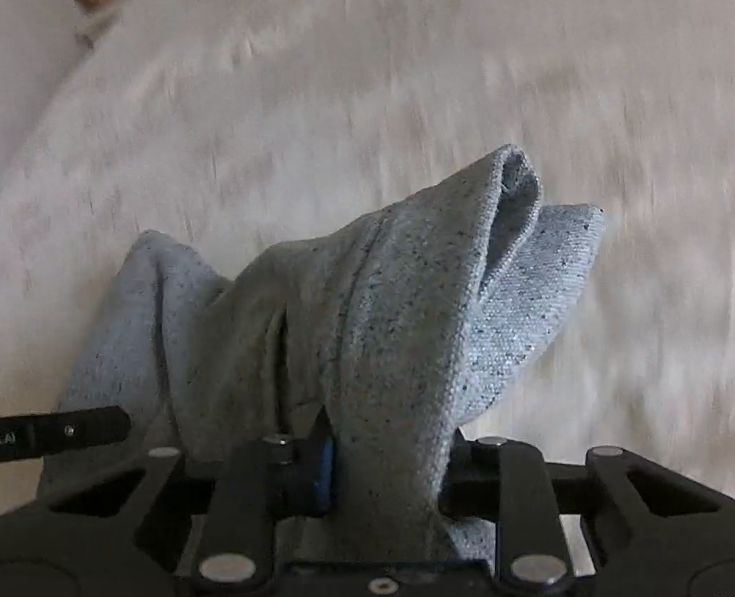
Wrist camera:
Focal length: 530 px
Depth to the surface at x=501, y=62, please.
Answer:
411 mm.
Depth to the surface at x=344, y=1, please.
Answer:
601 mm.
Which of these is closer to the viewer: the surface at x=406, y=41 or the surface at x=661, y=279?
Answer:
The surface at x=661, y=279.
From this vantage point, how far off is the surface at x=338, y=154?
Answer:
425 mm.
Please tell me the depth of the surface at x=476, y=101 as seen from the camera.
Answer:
396 mm.
